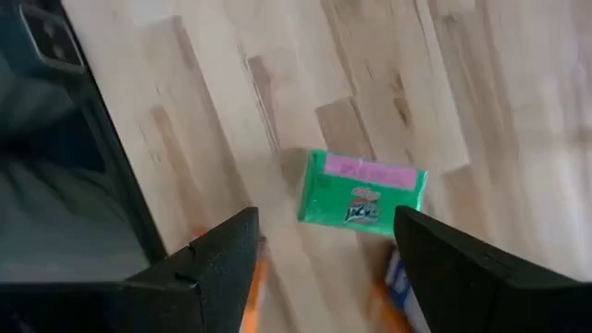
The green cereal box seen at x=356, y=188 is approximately 4 cm in width.
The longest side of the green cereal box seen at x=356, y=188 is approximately 7 cm.
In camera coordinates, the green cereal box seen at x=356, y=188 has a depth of 17 cm.
